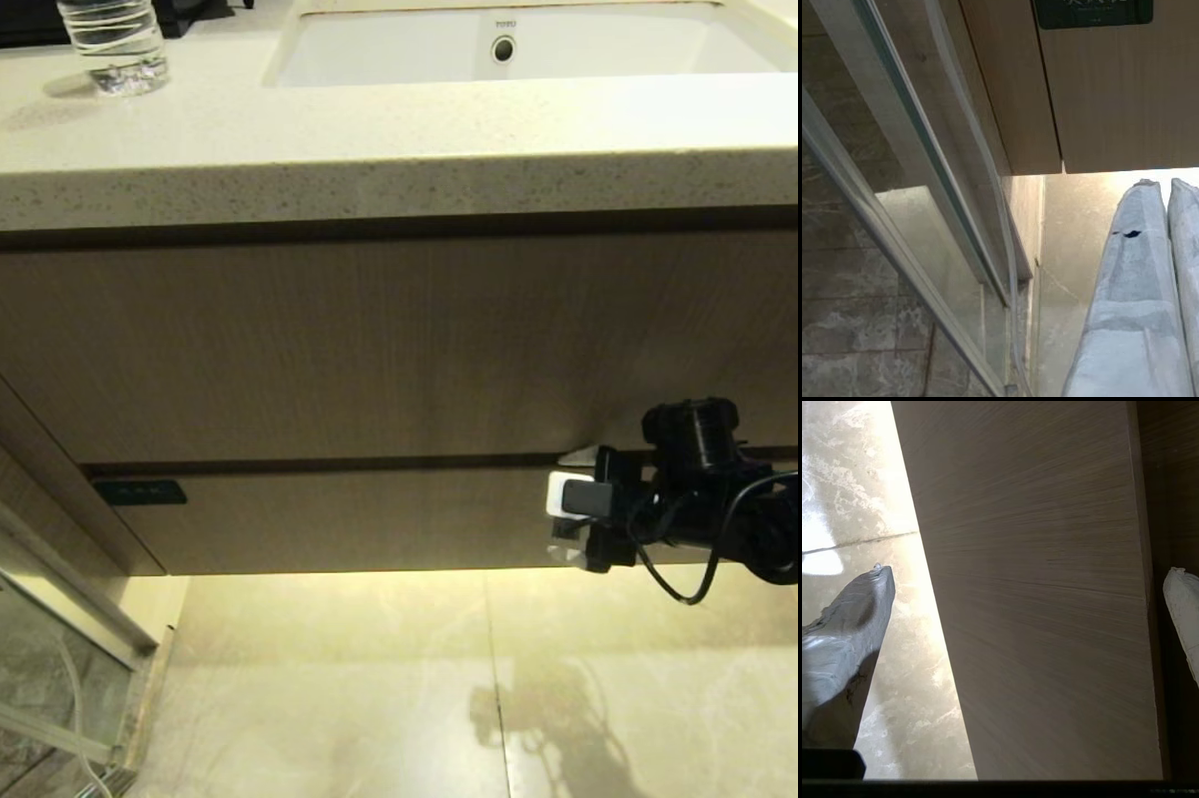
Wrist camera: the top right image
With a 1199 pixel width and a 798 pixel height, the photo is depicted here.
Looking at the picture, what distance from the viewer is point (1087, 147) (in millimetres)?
599

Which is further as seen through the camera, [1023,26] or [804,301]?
[804,301]

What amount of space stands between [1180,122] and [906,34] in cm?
26.9

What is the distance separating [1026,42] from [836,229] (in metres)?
0.399

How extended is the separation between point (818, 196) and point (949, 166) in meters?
0.357

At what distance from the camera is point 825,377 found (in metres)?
0.694

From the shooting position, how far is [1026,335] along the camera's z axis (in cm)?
68.6

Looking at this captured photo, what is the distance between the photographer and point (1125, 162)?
0.613 metres

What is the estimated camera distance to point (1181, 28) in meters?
0.475

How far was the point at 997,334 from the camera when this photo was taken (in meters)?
0.624

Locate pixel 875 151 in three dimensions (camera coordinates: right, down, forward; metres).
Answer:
(-0.073, -0.029, 0.396)

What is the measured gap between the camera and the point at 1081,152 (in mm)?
607

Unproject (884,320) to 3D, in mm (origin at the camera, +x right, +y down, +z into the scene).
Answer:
(-126, 138, 725)

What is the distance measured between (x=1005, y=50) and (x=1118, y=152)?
16.4cm

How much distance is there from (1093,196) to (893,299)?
10.70 inches

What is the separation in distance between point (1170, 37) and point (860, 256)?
1.503ft

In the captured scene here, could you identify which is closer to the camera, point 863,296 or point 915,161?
point 915,161

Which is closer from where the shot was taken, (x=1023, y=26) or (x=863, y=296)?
(x=1023, y=26)

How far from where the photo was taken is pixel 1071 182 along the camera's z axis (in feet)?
2.639

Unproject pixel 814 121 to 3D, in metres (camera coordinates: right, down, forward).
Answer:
(-0.090, -0.038, 0.331)

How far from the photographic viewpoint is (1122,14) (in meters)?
0.469
